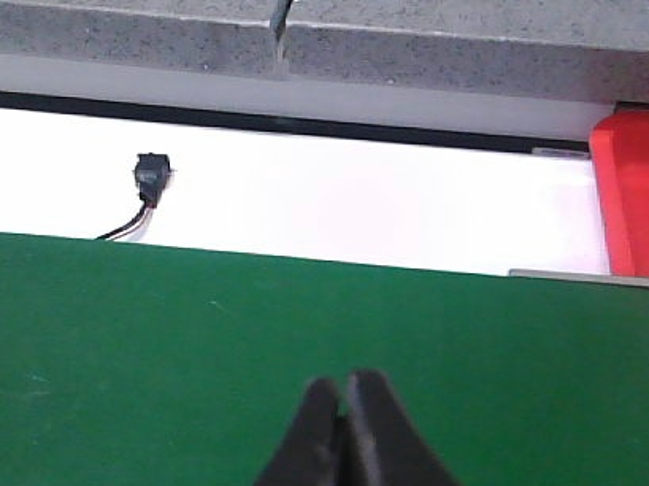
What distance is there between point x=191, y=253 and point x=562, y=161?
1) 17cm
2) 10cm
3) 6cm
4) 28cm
4
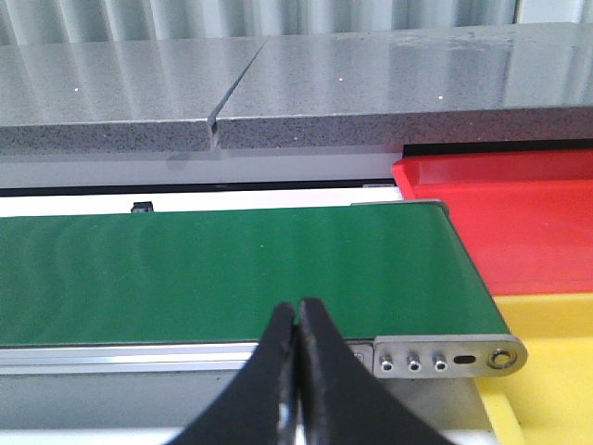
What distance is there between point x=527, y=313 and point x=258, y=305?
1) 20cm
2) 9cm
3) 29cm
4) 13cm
1
